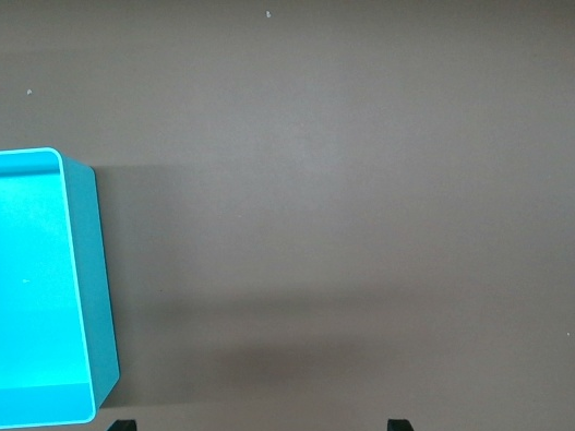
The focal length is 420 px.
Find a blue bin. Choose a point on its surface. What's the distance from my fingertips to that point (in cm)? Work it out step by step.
Where the fingertips would meet: at (263, 426), depth ≈ 16.4 cm
Blue bin: at (28, 354), depth ≈ 57.7 cm
Ahead = object depth - fingertip depth = 57.7 - 16.4 = 41.3 cm
Right of the fingertips ≈ -34.9 cm
Down from the fingertips ≈ 5.8 cm
Distance = √(ahead² + right² + down²) = √(41.3² + (-34.9)² + 5.8²) = 54.4 cm
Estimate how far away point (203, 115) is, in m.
0.533
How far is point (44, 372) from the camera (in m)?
0.582
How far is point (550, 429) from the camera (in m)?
0.608
